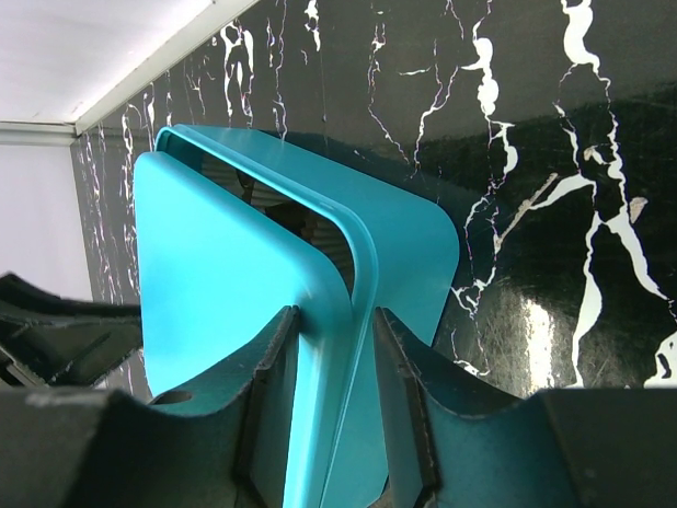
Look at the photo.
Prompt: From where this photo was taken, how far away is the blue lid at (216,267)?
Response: Estimated at 0.20m.

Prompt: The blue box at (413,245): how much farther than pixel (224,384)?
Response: The blue box at (413,245) is 0.08m farther back.

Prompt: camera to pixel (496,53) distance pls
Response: The camera is 0.16m from pixel (496,53).

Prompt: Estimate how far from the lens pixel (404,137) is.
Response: About 0.19m.

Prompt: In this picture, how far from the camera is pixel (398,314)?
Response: Approximately 0.16m.

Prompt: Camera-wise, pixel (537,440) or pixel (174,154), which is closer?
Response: That would be pixel (537,440).

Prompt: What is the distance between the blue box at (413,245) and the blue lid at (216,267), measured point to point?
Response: They're about 0.09m apart.

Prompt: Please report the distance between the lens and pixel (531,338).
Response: 0.16m, roughly.

